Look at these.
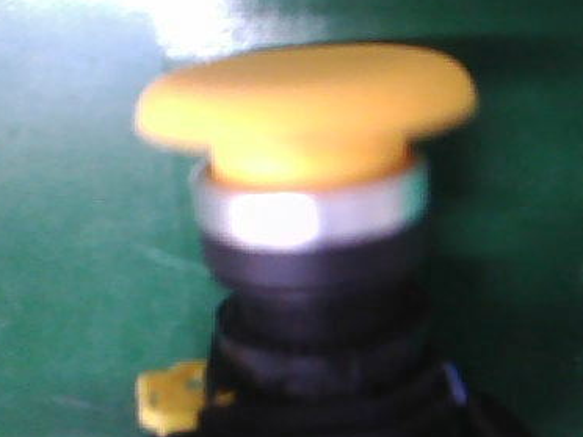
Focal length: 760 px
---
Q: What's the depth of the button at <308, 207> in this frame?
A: Approximately 8.1 cm.
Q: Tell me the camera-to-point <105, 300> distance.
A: Approximately 11.6 cm.
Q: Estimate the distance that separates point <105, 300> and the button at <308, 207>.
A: Approximately 4.7 cm.
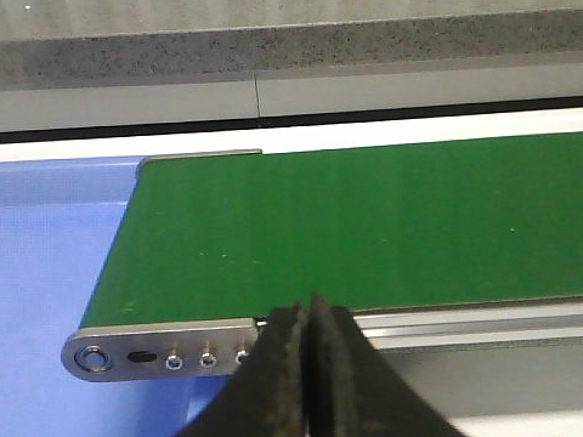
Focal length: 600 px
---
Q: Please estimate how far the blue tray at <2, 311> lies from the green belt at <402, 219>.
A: Approximately 23.6 cm.
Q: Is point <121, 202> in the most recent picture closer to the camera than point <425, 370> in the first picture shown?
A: No.
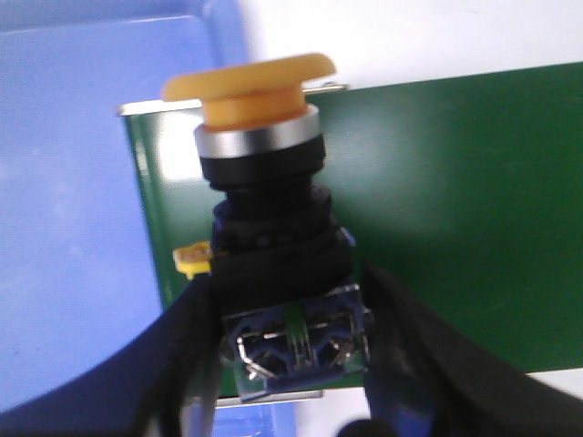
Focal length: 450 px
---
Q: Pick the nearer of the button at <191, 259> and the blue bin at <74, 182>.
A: The button.
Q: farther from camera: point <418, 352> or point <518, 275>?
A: Point <518, 275>.
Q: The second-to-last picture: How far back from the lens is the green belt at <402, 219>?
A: Approximately 30.0 cm.
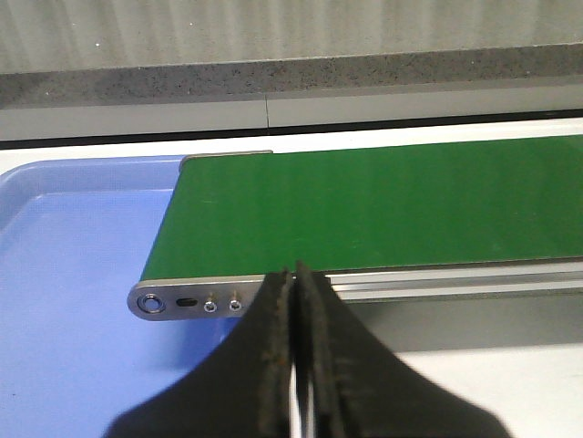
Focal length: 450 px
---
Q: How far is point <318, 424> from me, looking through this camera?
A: Approximately 6.3 cm.
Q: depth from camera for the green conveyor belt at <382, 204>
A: Approximately 30.0 cm.
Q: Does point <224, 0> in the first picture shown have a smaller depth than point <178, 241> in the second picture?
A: Yes.
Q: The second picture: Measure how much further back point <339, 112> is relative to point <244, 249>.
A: Approximately 26.7 cm.
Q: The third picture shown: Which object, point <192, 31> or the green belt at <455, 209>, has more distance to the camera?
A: Point <192, 31>.
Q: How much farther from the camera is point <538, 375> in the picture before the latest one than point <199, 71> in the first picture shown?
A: 19.1 cm.
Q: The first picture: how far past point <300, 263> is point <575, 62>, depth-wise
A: Approximately 3.3 cm.
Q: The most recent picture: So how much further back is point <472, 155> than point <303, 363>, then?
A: Approximately 25.2 cm.
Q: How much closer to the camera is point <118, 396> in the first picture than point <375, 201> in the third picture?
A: 8.6 cm.
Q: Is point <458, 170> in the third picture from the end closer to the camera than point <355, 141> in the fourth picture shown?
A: Yes.
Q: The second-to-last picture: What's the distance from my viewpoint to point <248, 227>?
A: Approximately 10.5 cm.
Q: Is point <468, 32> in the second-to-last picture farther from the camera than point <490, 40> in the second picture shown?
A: No.
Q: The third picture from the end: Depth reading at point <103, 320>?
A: Approximately 25.1 cm.
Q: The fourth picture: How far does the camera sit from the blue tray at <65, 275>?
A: Approximately 34.9 cm.
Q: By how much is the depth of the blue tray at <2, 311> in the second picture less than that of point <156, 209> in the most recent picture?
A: 6.6 cm.
